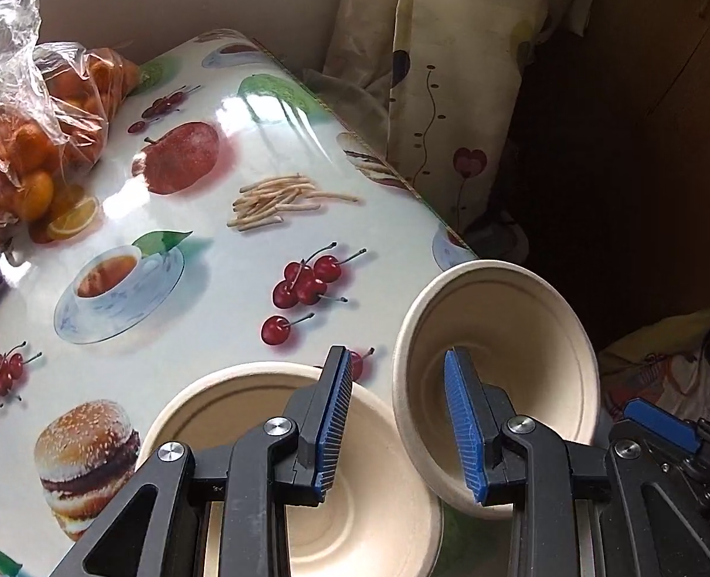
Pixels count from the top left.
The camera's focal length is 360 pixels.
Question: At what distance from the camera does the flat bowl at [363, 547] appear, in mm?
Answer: 146

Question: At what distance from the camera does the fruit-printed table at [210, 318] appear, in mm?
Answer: 210

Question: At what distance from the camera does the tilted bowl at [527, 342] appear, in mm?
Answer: 197

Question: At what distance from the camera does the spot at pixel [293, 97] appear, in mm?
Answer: 308

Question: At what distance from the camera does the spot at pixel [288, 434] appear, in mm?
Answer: 78

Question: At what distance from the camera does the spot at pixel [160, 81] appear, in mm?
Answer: 314

